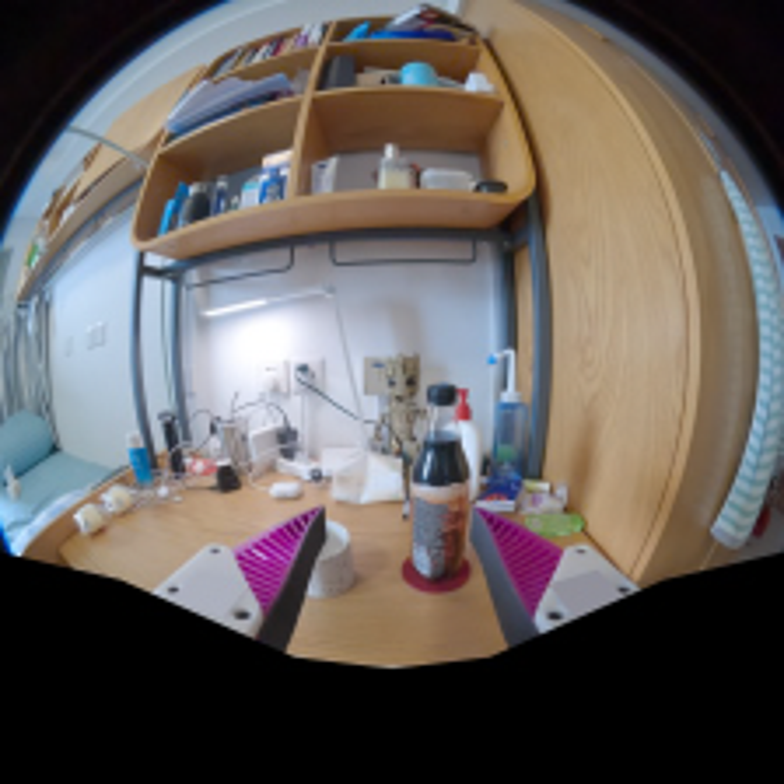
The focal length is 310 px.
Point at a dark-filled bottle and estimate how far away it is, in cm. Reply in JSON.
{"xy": [439, 481], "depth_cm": 28.8}
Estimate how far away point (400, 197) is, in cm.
42.4
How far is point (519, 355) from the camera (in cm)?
65.7
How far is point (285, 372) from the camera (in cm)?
72.9
